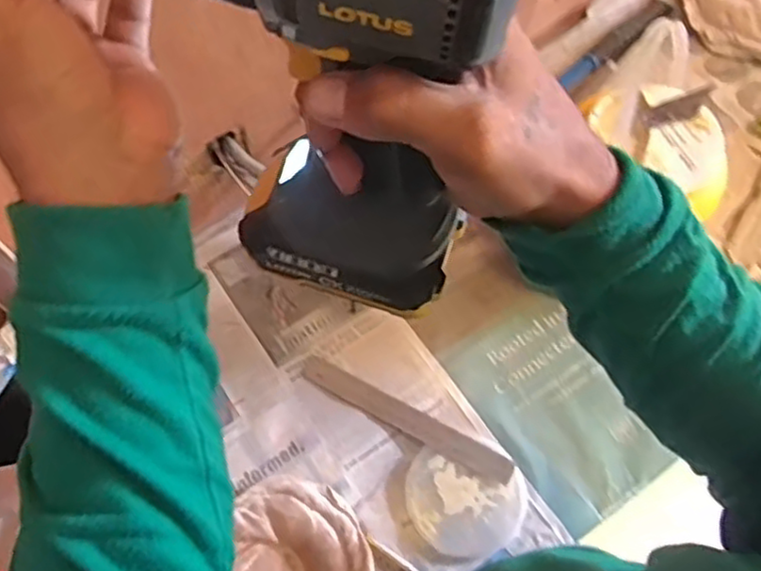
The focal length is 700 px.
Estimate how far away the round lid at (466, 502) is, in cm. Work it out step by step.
Opposite edges: (405, 502), (527, 502)
Actual span ~ 12.2 cm
Span in pixels = 527 - 405 = 122 px
Depth = focal length * actual span / span in pixels = 700 * 12.2 / 122 = 70.0 cm
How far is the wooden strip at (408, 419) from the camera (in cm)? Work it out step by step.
Opposite edges: (303, 365), (513, 473)
Actual span ~ 24.7 cm
Span in pixels = sqrt((513 - 303)**2 + (473 - 365)**2) = 236 px
Depth = focal length * actual span / span in pixels = 700 * 24.7 / 236 = 73.3 cm
